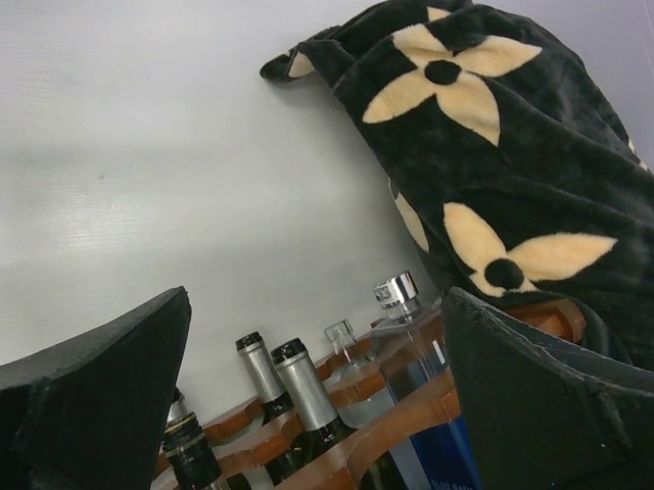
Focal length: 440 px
Question: Estimate how far from the lens the spot at (230, 414) is. (Unit: mm) Roughly is fine. Tell me briefly.
Answer: Somewhere near 429 mm.

Question: From the camera, how far is the spot at (177, 245)? (Unit: mm) Roughly is fine. Tell me briefly.
Answer: It's about 472 mm away.

Question: Work out whether the spot at (48, 200) or the spot at (392, 420) is the more distant one. Tell me briefly.
Answer: Farther: the spot at (48, 200)

Question: What depth does the camera see the spot at (453, 117) at? (Unit: mm) Roughly is fine. Tell me briefly.
Answer: Approximately 413 mm.

Question: Find the distance between the spot at (195, 112) and the camera. (Unit: mm) Roughly is fine. Tell me briefly.
Answer: 512 mm from the camera.

Question: Check whether the distance from the camera to the spot at (87, 191) exceeds 200 mm.
Answer: Yes.

